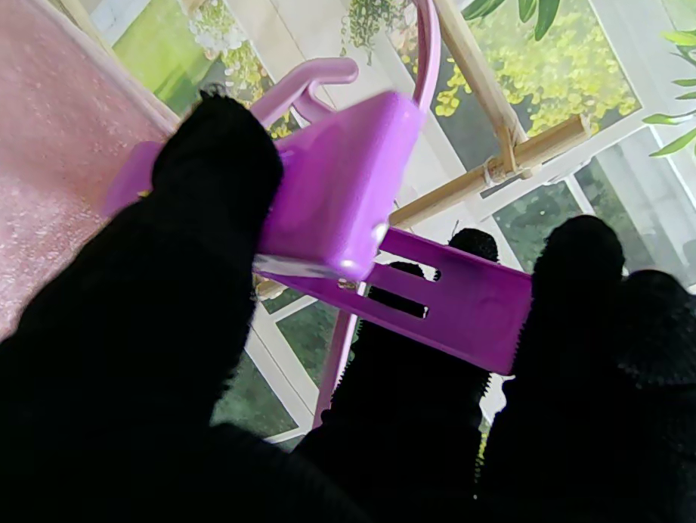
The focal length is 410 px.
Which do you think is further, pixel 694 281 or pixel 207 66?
pixel 207 66

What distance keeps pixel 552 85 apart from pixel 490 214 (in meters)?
0.133

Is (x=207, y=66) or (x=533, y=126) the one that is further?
(x=207, y=66)

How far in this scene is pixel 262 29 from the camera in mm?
449

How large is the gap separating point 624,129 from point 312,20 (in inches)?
12.82

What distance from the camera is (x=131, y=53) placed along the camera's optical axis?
51.2cm

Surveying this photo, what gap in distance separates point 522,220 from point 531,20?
0.609 ft

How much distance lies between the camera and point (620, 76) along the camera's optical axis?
35.8 centimetres

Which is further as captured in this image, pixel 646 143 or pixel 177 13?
pixel 177 13

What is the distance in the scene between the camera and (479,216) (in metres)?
0.423

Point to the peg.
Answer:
(349,216)

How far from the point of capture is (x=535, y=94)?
383mm

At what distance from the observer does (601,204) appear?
388 millimetres

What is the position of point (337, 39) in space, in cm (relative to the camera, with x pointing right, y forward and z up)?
(-1.0, 42.4, 22.6)

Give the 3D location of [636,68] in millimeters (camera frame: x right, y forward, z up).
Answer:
(263, 353, 175)

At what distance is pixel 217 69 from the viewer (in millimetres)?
481

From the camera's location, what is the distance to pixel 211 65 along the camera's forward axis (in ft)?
1.583

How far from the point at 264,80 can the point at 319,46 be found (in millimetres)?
74
